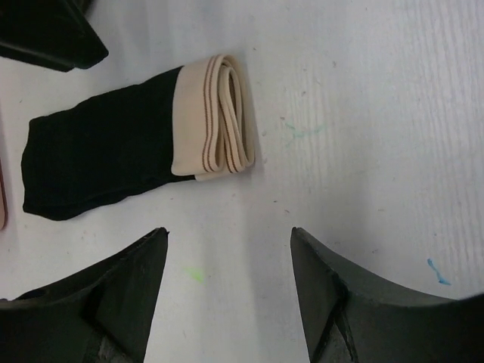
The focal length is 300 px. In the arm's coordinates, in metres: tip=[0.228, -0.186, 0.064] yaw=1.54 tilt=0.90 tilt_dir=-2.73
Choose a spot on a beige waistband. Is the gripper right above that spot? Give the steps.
Beige waistband: at (212, 122)
Spot straight below the gripper: (272, 216)
Offset right in the image ≈ -0.025 m
Offset up in the image ≈ 0.059 m
Image right, in the arm's axes = (cos(yaw), sin(yaw)) = (cos(1.54), sin(1.54)) = (0.031, 1.000)
Image up, in the arm's axes = (-sin(yaw), cos(yaw)) = (-1.000, 0.031)
Move = offset right × image right + offset up × image up = -0.025 × (0.031, 1.000) + 0.059 × (-1.000, 0.031) = (-0.060, -0.023) m
Goal = tip + move = (0.228, -0.186) + (-0.060, -0.023) = (0.168, -0.209) m
Length of the move = √((-0.060)² + (-0.023)²) = 0.064 m
Lined up (within 0.02 m)? 0.064 ≥ 0.02, so no
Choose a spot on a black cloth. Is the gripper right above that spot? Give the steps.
Black cloth: at (94, 154)
Spot straight below the gripper: (272, 216)
Offset right in the image ≈ -0.145 m
Offset up in the image ≈ 0.043 m
Image right, in the arm's axes = (cos(yaw), sin(yaw)) = (cos(1.54), sin(1.54)) = (0.031, 1.000)
Image up, in the arm's axes = (-sin(yaw), cos(yaw)) = (-1.000, 0.031)
Move = offset right × image right + offset up × image up = -0.145 × (0.031, 1.000) + 0.043 × (-1.000, 0.031) = (-0.047, -0.144) m
Goal = tip + move = (0.228, -0.186) + (-0.047, -0.144) = (0.181, -0.330) m
Length of the move = √((-0.047)² + (-0.144)²) = 0.151 m
Lined up (within 0.02 m)? 0.151 ≥ 0.02, so no
